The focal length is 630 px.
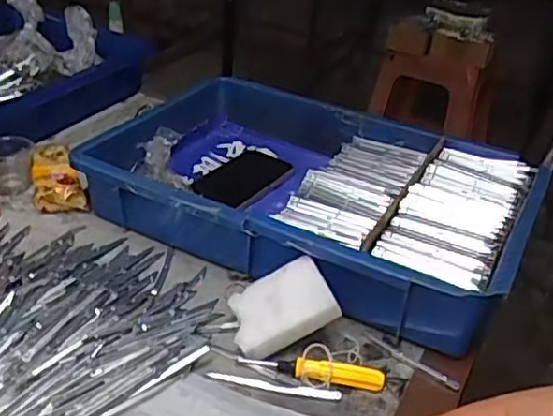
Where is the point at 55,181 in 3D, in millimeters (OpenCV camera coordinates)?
(-232, -28, 660)

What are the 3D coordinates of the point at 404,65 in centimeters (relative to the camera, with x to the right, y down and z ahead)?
(32.6, -36.3, 161.9)

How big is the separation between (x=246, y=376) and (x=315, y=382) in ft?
0.18

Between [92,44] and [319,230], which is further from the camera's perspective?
[92,44]

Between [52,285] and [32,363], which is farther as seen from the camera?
[52,285]

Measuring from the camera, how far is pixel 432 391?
49.6 cm

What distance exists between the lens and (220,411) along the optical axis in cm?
46.7

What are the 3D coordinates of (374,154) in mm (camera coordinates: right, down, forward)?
(110, -60, 713)

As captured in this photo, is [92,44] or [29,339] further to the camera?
[92,44]

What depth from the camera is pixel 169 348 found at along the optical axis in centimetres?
49.7

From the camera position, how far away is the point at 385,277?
502mm

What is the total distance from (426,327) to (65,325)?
296 millimetres

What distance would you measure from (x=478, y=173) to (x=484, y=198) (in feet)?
0.15

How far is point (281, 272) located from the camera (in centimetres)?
52.8

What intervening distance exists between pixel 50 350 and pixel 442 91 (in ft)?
4.82

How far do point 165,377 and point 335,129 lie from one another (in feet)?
1.25

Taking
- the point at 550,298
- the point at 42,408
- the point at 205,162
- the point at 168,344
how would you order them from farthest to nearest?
the point at 550,298
the point at 205,162
the point at 168,344
the point at 42,408

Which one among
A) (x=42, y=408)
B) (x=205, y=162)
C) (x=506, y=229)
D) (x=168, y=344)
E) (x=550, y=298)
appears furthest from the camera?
(x=550, y=298)

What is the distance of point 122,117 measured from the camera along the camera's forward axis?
86.0cm

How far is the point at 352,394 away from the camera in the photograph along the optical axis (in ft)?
1.61

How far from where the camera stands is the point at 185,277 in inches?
23.79

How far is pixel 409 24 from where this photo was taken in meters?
1.58

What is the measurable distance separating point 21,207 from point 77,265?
0.14 metres
